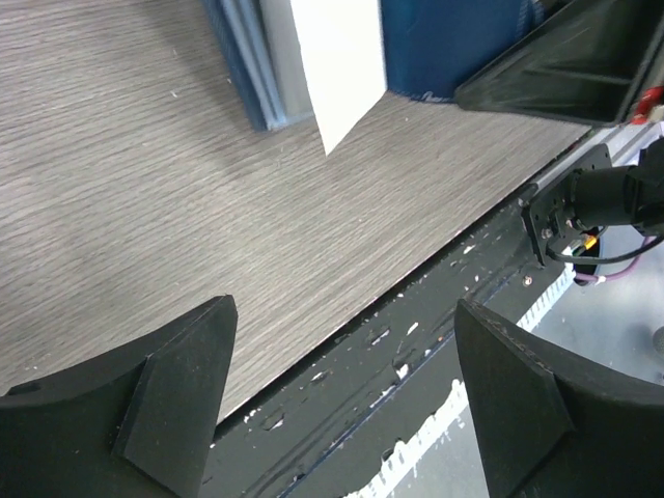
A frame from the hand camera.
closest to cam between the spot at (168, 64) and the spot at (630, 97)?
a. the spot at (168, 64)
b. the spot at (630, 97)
b
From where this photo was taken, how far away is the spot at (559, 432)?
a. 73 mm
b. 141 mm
a
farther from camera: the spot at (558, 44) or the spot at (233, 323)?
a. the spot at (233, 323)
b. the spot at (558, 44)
b
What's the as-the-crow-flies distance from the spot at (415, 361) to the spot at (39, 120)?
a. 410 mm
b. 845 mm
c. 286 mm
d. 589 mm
c
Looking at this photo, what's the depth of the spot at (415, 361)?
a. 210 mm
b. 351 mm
b
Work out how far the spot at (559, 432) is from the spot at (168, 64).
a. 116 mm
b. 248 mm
b
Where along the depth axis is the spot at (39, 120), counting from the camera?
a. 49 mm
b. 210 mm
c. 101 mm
b
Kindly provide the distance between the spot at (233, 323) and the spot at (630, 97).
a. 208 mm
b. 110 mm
a
